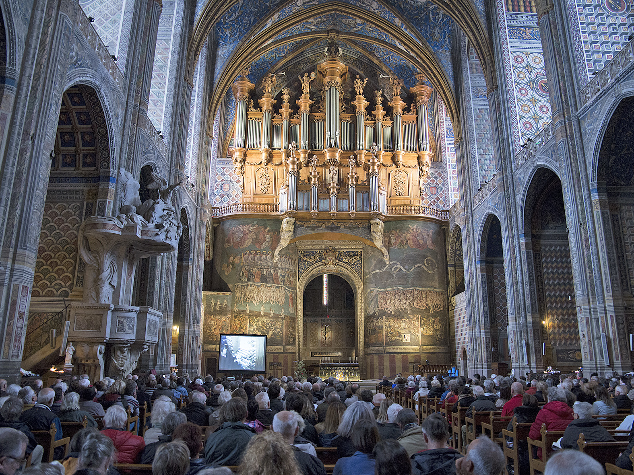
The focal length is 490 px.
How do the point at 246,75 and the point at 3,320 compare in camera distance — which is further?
the point at 246,75

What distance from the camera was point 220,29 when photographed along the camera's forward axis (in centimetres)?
2342

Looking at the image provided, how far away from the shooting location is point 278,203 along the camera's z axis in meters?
25.0

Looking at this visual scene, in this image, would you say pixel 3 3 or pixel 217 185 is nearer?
pixel 3 3

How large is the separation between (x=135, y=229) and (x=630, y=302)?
11.8 m

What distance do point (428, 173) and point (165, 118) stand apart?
14750 millimetres

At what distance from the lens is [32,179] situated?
8.11m

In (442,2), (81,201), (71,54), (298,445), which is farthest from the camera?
(442,2)

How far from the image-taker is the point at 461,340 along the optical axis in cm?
2302

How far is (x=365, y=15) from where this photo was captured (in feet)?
82.2

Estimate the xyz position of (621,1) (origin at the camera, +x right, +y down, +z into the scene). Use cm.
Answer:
(847, -656, 1346)

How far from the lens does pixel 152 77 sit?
16.8 meters

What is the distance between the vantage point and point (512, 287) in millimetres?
16618

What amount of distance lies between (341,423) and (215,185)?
22861mm

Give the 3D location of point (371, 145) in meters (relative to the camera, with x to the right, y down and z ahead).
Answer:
(2.91, -4.87, 26.04)

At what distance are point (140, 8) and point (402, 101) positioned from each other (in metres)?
16.9

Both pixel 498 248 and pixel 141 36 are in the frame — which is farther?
pixel 498 248

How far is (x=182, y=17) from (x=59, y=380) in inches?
558

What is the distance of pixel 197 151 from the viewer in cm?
2096

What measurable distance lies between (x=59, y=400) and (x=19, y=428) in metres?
2.72

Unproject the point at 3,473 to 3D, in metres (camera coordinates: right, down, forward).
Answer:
(-1.73, 1.30, 2.76)

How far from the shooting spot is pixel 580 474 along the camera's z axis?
6.86 ft

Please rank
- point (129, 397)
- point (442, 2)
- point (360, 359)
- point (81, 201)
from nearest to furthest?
point (129, 397)
point (81, 201)
point (442, 2)
point (360, 359)
